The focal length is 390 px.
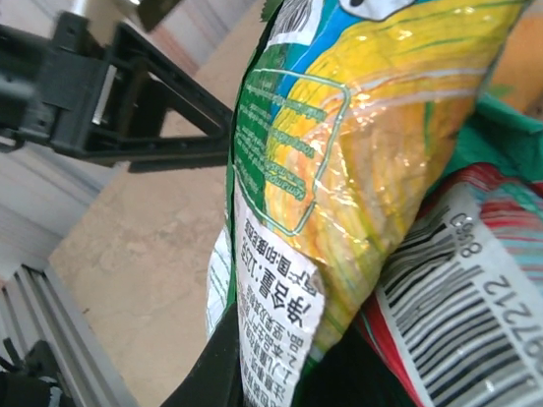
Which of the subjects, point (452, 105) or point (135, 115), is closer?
point (452, 105)

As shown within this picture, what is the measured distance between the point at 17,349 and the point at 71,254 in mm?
145

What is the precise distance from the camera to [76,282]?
1.782ft

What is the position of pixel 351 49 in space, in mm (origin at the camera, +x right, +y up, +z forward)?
(12, 23, 57)

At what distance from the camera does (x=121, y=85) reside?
0.187 meters

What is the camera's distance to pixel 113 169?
2.358ft

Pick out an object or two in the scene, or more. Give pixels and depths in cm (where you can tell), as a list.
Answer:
- barcoded packet (469,292)
- green packet (341,145): 5.6 cm

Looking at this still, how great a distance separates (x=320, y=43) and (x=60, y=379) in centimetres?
51.3

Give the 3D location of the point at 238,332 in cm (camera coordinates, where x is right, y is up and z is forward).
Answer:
(-0.7, -2.5, 7.7)

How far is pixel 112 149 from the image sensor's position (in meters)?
0.191

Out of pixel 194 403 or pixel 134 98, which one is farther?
pixel 134 98

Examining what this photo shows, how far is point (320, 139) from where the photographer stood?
0.058 m

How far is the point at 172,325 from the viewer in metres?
0.404

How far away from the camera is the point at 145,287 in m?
0.459

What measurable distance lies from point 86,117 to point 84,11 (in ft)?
0.207

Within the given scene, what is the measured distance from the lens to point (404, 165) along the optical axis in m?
0.054
